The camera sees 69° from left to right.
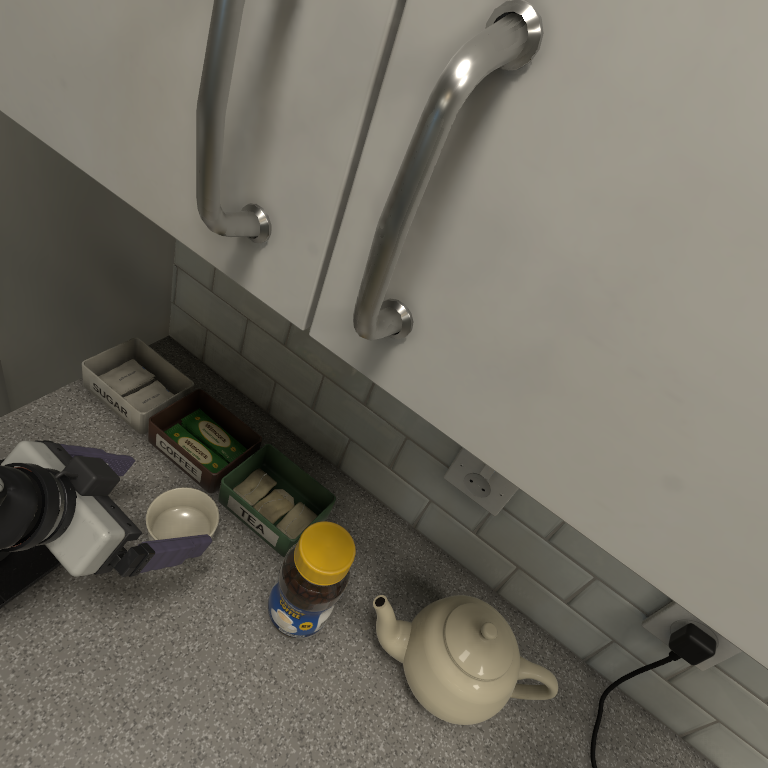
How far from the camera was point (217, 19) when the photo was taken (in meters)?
0.204

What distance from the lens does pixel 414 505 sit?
84.4 centimetres

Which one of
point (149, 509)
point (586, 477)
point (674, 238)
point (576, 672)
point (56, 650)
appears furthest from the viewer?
point (576, 672)

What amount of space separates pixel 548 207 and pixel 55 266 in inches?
45.29

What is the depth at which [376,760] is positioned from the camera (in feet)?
2.089

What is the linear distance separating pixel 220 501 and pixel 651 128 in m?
0.729

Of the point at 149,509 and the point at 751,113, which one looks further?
the point at 149,509

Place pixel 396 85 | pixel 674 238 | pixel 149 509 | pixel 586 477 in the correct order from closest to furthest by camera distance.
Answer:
1. pixel 674 238
2. pixel 396 85
3. pixel 586 477
4. pixel 149 509

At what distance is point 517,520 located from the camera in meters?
0.746

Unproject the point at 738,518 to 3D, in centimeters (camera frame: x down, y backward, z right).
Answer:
(5.5, -23.0, 14.5)

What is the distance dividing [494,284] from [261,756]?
0.603 m

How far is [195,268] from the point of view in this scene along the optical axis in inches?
34.04

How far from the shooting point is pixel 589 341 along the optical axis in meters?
0.229

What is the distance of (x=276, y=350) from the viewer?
33.48 inches

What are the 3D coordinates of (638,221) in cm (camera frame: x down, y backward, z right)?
(-5.8, -19.9, 9.0)

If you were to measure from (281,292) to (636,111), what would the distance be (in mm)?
194

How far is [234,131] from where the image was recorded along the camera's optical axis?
27.9 cm

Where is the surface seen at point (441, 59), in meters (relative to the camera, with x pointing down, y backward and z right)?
(-0.121, -0.210, 0.021)

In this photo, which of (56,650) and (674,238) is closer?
(674,238)

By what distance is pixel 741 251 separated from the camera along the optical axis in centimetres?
18.6

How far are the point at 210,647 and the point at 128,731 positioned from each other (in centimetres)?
11.2

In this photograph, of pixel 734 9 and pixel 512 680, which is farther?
pixel 512 680

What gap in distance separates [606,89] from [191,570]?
0.708 meters
